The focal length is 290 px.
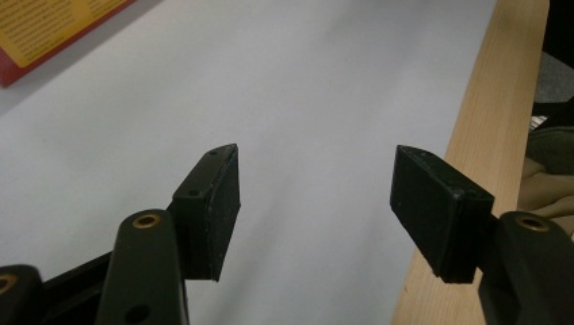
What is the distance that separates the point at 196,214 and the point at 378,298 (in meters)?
0.134

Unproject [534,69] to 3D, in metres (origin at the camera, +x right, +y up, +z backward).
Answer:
(0.252, 0.095, -0.298)

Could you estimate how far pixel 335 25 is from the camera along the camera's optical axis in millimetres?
240

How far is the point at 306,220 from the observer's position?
6.81 inches

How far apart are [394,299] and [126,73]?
213mm

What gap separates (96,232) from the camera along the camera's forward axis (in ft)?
0.493

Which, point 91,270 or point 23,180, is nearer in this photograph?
point 91,270

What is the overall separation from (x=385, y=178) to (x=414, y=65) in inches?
4.19

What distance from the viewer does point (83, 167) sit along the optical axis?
0.161 meters

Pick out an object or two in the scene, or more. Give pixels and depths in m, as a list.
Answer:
- box (48,31): 0.172 m

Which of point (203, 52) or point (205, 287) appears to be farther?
point (203, 52)

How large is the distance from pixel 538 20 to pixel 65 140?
0.465 m

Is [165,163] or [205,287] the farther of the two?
[165,163]

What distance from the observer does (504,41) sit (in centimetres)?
30.4

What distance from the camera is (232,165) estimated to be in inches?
3.75

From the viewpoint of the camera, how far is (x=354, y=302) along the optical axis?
0.160 m

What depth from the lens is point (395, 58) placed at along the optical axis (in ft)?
0.777

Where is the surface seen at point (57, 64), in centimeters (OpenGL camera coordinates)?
(-14.3, 6.2, -18.2)
